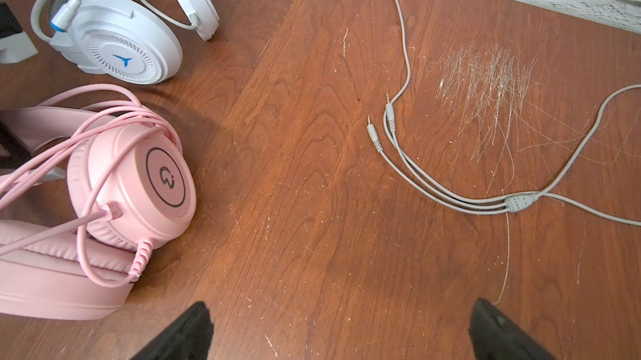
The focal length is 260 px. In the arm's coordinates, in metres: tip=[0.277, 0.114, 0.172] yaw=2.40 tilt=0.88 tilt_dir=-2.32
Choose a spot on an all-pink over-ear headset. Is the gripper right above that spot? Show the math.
All-pink over-ear headset: at (52, 274)
Spot straight below the gripper: (333, 299)
Offset right in the image ~ -0.193 m
Offset up in the image ~ 0.017 m
Image right, in the arm's axes = (cos(yaw), sin(yaw)) = (cos(2.40), sin(2.40)) = (-0.737, 0.675)
Image up, in the arm's axes = (-sin(yaw), cos(yaw)) = (-0.675, -0.737)
Move = offset right * image right + offset up * image up = -0.193 * (-0.737, 0.675) + 0.017 * (-0.675, -0.737) = (0.131, -0.143) m
Target = tip + move = (0.277, 0.114) + (0.131, -0.143) = (0.408, -0.029) m
Distance to move = sqrt(0.131**2 + (-0.143)**2) = 0.194 m
Lined up (within 0.02 m)? 0.194 >= 0.02, so no
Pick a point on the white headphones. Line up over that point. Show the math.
White headphones: at (112, 36)
Spot straight below the gripper: (333, 299)
Offset right in the image ~ -0.221 m
Offset up in the image ~ 0.223 m
Image right, in the arm's axes = (cos(yaw), sin(yaw)) = (cos(2.40), sin(2.40)) = (-0.737, 0.675)
Image up, in the arm's axes = (-sin(yaw), cos(yaw)) = (-0.675, -0.737)
Move = offset right * image right + offset up * image up = -0.221 * (-0.737, 0.675) + 0.223 * (-0.675, -0.737) = (0.012, -0.314) m
Target = tip + move = (0.277, 0.114) + (0.012, -0.314) = (0.289, -0.200) m
Distance to move = sqrt(0.012**2 + (-0.314)**2) = 0.314 m
Lined up before the move (within 0.02 m)? 0.314 >= 0.02, so no
